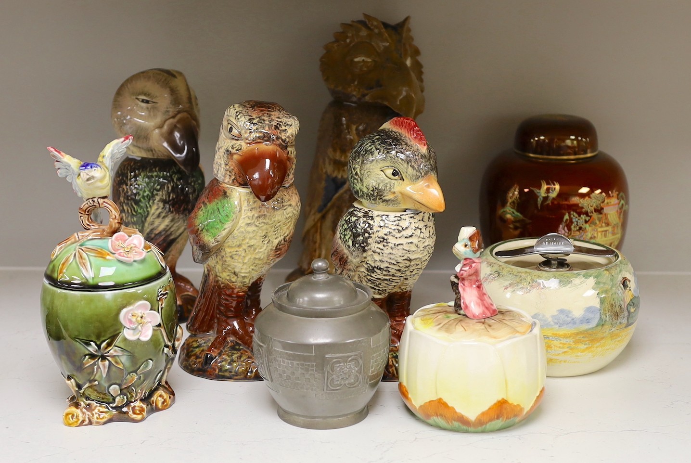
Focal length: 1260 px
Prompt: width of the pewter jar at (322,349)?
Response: 0.120 m.

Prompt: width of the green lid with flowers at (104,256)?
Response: 0.101 m.

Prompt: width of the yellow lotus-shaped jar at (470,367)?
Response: 0.131 m.

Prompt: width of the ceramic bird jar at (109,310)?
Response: 0.122 m.

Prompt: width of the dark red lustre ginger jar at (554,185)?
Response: 0.162 m.

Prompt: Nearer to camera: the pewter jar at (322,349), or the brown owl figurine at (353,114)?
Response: The pewter jar.

